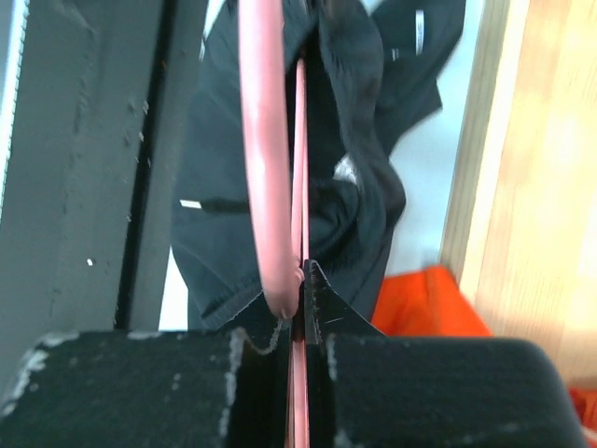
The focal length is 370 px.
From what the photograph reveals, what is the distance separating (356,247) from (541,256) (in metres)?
0.194

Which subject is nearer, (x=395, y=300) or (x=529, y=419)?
(x=529, y=419)

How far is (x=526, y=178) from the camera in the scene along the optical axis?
35.3cm

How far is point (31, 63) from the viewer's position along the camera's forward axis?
33.1cm

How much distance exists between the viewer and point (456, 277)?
317 mm

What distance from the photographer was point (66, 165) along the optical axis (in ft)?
1.115

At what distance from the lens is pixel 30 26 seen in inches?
12.94

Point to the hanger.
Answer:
[266,140]

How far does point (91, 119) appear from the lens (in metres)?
0.338

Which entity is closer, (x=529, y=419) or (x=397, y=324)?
(x=529, y=419)

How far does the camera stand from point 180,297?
0.354 meters

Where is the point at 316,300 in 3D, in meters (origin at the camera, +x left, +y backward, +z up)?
(-0.004, -0.100, -0.020)

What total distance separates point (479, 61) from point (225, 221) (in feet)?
0.900

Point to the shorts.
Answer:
(359, 215)

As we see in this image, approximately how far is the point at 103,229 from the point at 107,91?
129 millimetres

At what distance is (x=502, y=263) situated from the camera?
0.358 meters

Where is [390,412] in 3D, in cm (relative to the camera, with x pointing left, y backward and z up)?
(-0.7, -3.0, -1.6)

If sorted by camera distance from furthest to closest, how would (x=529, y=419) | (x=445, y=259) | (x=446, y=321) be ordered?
(x=445, y=259) → (x=446, y=321) → (x=529, y=419)

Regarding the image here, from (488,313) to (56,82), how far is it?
46.8 centimetres
